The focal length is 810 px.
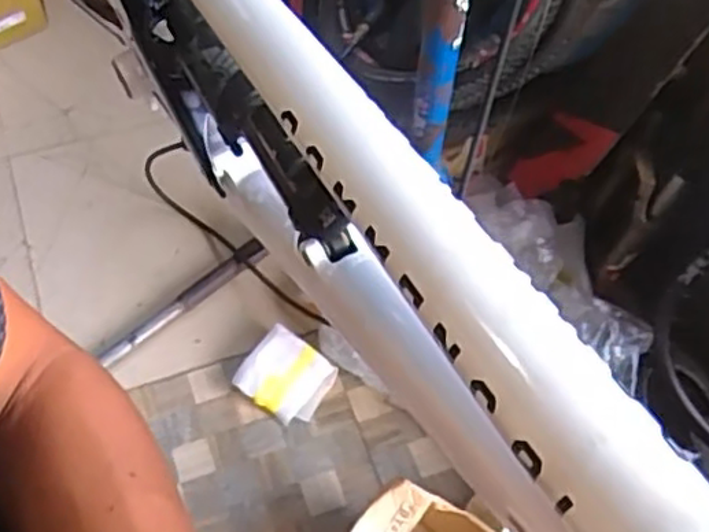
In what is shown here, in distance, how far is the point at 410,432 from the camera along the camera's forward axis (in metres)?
1.45

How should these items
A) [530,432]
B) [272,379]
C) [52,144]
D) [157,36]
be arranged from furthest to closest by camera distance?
[52,144] > [272,379] > [157,36] > [530,432]

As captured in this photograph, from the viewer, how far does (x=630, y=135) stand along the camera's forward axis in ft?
4.42

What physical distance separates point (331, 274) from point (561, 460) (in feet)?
0.88

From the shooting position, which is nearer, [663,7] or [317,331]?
[663,7]

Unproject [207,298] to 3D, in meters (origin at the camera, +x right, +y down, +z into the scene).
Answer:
(-0.283, 0.062, 1.558)

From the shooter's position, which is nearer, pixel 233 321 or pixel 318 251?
pixel 318 251

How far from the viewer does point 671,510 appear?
0.975ft

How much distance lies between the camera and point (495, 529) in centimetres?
124.9

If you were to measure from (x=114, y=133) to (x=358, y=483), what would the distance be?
92.1 centimetres

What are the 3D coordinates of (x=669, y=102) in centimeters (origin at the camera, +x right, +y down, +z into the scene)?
(48.1, -25.0, 126.9)

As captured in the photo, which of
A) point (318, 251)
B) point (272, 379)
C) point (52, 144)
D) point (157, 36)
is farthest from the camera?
point (52, 144)

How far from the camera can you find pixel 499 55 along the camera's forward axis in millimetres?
1185

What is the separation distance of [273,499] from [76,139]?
2.996ft

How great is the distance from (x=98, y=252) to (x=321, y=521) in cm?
70.4

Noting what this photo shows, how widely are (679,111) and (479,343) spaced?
1070 mm

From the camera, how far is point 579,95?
1.35 metres

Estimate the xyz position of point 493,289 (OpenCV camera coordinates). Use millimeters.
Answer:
(59, 10, 348)

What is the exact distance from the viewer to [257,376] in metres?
1.46

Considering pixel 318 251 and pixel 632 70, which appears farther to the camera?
pixel 632 70

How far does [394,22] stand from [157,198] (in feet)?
1.93

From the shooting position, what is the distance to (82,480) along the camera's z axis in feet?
1.15

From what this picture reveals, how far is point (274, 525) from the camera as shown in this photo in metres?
1.39
